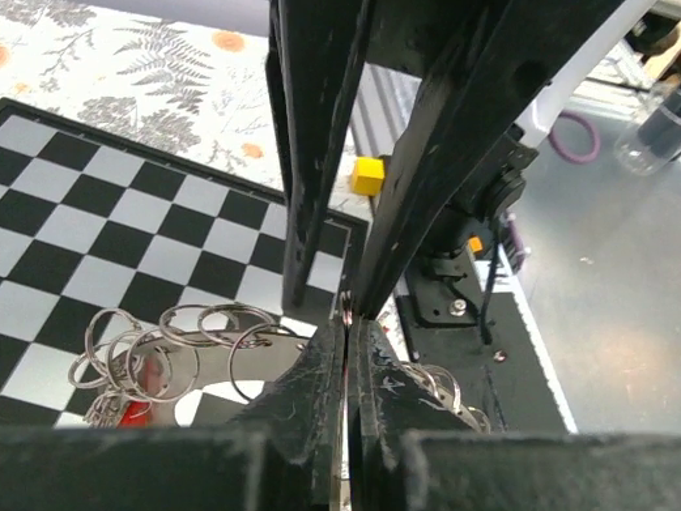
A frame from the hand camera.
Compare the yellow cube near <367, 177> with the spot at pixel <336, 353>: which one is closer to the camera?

The spot at pixel <336, 353>.

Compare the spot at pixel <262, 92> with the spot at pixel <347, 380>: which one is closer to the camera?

The spot at pixel <347, 380>.

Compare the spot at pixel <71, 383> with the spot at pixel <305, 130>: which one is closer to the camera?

The spot at pixel <305, 130>.

